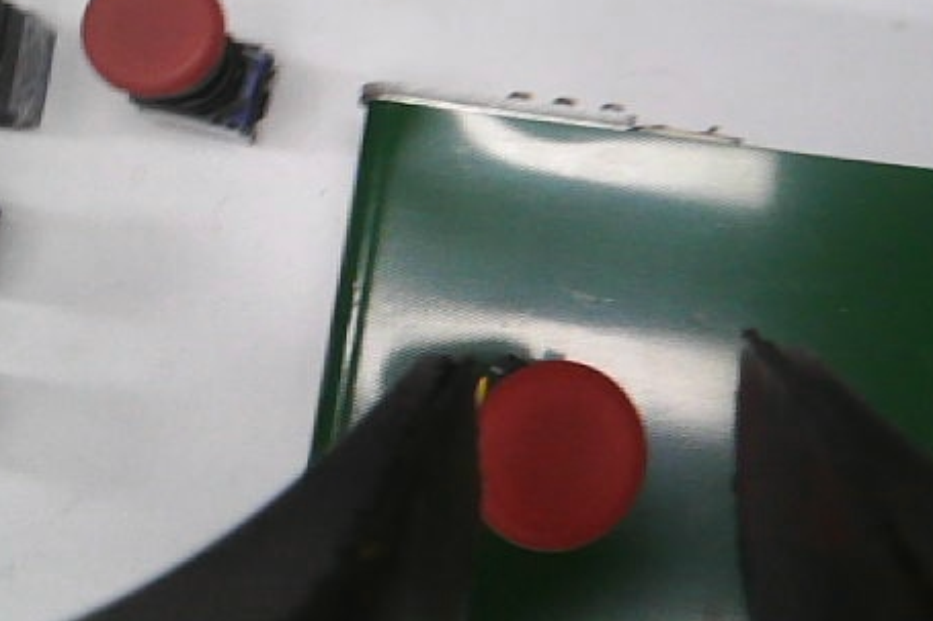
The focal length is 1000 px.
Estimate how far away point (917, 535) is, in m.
0.078
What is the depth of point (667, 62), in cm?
37.1
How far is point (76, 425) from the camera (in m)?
0.329
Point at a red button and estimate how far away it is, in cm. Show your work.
Location: (564, 453)
Edges: (562, 361), (562, 550)
Span in pixels = 550 - 361 = 189 px
True span ≈ 4.1 cm
Depth = focal length · true span / span in pixels = 1000 · 4.1 / 189 = 21.7 cm
